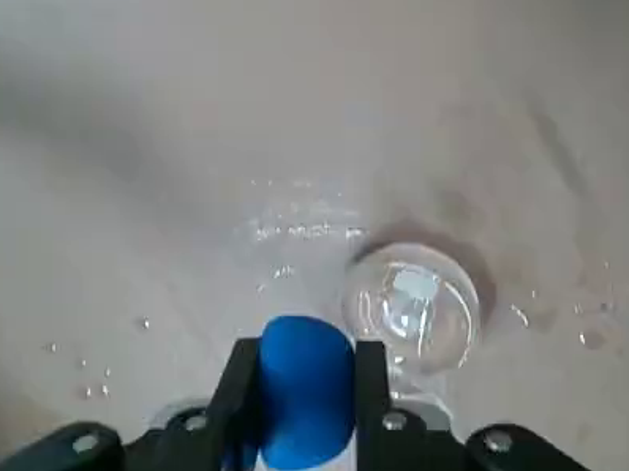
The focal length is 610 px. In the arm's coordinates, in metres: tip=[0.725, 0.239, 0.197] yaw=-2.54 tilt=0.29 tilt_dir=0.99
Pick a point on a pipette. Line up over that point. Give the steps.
Pipette: pixel (302, 394)
Going straight down, the gripper lands at: (313, 368)
Error right in the picture ≈ 0.006 m
Error up in the picture ≈ 0.009 m (measured in the arm's xy plane; from this camera angle, the point appears below the landing spot)
Picture right, in the arm's axes = (cos(yaw), sin(yaw)) = (cos(-2.54), sin(-2.54)) = (-0.824, -0.566)
Picture up, in the arm's axes = (-sin(yaw), cos(yaw)) = (0.566, -0.824)
Move = error right × picture right + error up × picture up = 0.006 × (-0.824, -0.566) + 0.009 × (0.566, -0.824) = (0.000, -0.011) m
Goal = tip + move = (0.725, 0.239) + (0.000, -0.011) = (0.725, 0.228) m
Distance to move = √(0.000² + (-0.011)²) = 0.011 m
Lined up before moving (within 0.02 m)? 0.011 < 0.02, so yes
